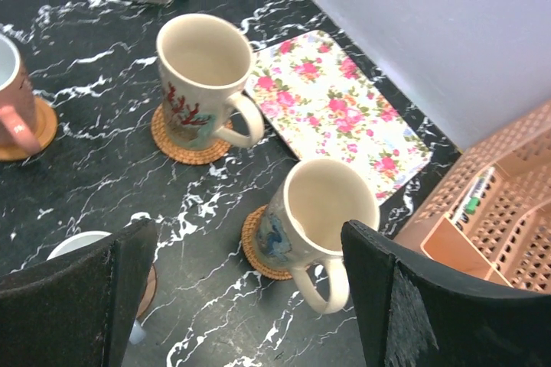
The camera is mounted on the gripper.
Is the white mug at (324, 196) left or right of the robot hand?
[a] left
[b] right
b
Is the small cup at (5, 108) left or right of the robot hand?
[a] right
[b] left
b
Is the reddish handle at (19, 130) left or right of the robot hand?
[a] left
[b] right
a
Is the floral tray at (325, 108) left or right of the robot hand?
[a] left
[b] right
b
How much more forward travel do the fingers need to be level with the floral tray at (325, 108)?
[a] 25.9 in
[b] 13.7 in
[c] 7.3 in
b
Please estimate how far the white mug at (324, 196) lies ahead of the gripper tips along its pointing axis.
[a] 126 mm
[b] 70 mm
a
